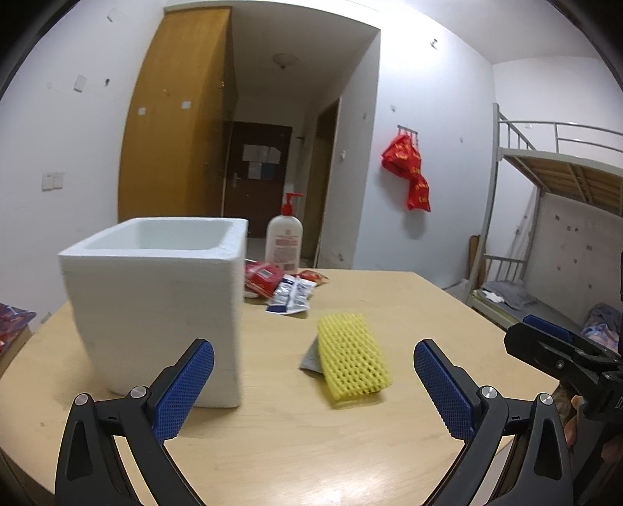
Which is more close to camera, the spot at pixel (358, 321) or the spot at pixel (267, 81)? the spot at pixel (358, 321)
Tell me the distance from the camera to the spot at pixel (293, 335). approx. 356 millimeters
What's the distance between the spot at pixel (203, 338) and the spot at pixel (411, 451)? approx. 223 millimeters
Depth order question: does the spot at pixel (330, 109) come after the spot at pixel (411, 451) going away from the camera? yes
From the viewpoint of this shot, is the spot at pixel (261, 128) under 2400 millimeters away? no
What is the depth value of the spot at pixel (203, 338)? approx. 170 millimeters
